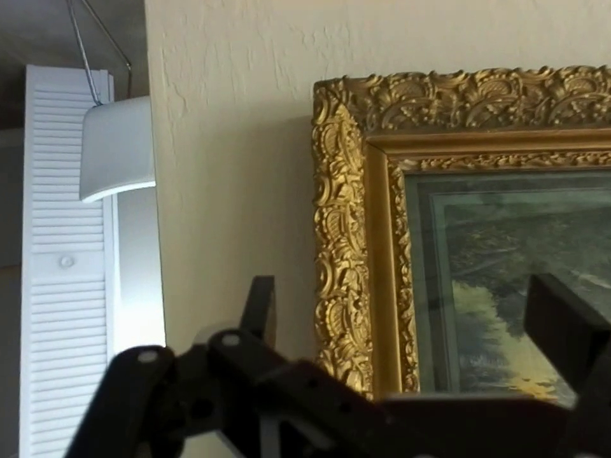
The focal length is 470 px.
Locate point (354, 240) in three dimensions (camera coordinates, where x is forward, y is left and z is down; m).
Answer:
(0.295, -0.031, 0.008)

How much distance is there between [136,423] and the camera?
8.7 centimetres

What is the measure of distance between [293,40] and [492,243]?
0.23 meters

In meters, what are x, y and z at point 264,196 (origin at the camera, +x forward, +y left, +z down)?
(0.356, 0.031, -0.024)

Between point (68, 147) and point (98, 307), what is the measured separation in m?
0.65

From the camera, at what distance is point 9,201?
6.819 ft

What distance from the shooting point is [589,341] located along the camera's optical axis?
0.404 ft

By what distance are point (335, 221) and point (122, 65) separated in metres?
1.94

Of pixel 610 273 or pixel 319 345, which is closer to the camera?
pixel 319 345

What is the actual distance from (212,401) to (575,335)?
99 millimetres

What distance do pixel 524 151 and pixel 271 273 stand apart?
19.9 cm

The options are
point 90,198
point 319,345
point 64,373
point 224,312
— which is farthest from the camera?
point 64,373

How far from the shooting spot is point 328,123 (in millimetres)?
313

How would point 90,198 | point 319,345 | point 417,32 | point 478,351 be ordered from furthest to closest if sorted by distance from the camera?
point 90,198 → point 417,32 → point 478,351 → point 319,345

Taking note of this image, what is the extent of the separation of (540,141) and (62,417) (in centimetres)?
165.0

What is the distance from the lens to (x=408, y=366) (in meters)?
0.29

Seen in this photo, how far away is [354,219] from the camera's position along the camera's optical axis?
0.30 m

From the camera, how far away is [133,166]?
134.3 cm

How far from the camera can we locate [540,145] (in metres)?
0.33

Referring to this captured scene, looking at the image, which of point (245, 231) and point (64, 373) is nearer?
point (245, 231)

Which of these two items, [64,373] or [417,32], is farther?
[64,373]

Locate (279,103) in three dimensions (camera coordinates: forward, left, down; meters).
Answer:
(0.372, 0.021, -0.100)

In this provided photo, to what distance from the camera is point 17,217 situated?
205.5 cm
